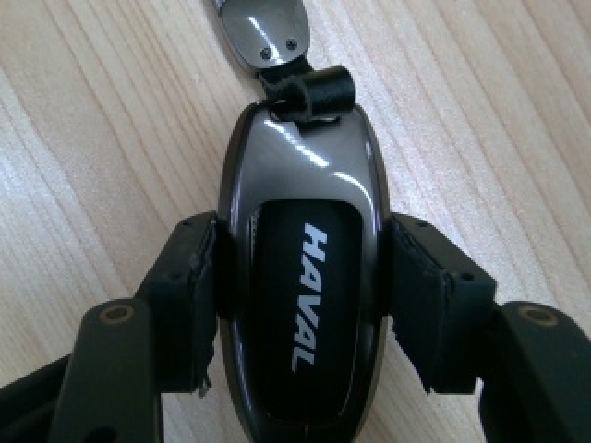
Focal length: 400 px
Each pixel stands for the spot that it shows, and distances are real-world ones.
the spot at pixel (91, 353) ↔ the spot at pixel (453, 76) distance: 0.107 m
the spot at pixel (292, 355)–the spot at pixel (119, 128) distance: 0.075 m
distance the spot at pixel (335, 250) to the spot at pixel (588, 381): 0.044 m
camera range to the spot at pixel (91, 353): 0.054 m
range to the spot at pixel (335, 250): 0.083 m
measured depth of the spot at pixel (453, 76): 0.110 m
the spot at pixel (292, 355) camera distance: 0.085 m
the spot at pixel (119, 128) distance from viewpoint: 0.106 m
